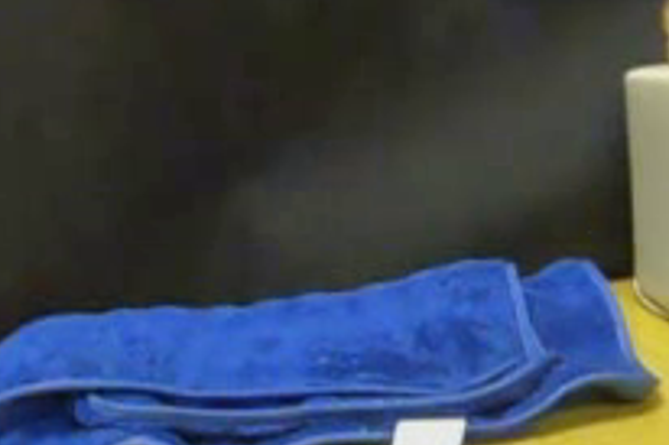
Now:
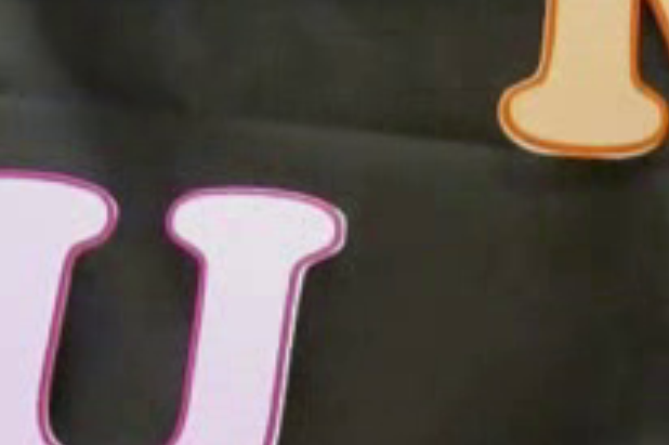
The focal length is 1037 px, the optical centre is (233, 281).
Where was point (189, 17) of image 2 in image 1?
out of view
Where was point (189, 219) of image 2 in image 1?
out of view
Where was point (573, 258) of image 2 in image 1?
out of view
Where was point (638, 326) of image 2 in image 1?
[233, 46]
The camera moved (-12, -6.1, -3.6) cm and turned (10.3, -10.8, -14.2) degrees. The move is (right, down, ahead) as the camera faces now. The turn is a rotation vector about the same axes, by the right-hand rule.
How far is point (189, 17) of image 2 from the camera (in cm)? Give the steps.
In image 1: out of view, so can't triangulate
Depth ≈ 65.2 cm
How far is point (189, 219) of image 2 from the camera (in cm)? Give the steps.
In image 1: out of view, so can't triangulate
Depth ≈ 65.1 cm
